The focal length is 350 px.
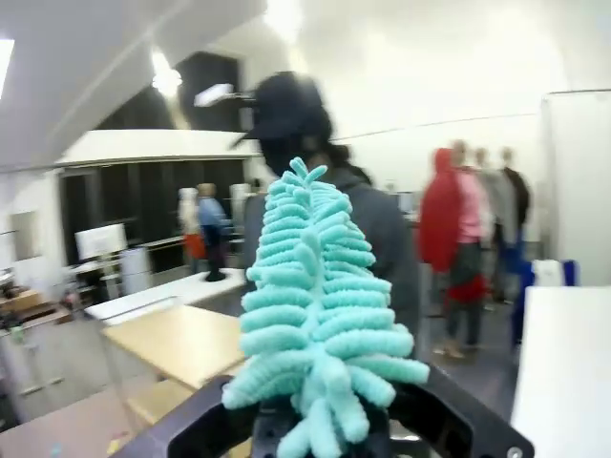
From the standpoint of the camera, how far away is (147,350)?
1.663 ft

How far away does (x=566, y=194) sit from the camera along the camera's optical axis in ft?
8.313

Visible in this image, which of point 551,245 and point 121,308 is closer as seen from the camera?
point 121,308

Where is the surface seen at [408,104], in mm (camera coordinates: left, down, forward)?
(-1699, -2241, 5293)

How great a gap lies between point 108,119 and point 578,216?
6820mm

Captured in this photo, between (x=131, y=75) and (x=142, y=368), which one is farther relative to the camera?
(x=142, y=368)

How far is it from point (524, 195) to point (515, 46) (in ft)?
10.085

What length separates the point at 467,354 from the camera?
2258 mm

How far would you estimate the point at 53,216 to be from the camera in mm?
5028

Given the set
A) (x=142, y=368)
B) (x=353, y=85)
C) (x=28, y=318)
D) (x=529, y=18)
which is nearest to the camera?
(x=28, y=318)

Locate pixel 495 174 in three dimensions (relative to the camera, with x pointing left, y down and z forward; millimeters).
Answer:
(-1686, -574, 2726)

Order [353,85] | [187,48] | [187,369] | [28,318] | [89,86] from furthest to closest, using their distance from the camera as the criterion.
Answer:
1. [353,85]
2. [89,86]
3. [187,48]
4. [28,318]
5. [187,369]

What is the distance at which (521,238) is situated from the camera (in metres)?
2.969

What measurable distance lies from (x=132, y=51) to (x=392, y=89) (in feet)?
14.893

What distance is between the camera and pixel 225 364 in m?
0.450

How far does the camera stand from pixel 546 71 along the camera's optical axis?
12.928 ft

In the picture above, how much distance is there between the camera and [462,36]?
448.9 centimetres

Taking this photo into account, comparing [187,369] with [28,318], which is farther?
[28,318]

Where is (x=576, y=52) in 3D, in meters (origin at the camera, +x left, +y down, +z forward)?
(-4.182, -2.892, 3.547)

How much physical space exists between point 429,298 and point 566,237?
1.505 metres

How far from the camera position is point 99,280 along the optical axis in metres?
4.912

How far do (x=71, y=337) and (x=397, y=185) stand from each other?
5525 mm

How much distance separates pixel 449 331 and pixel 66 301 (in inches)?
228.18
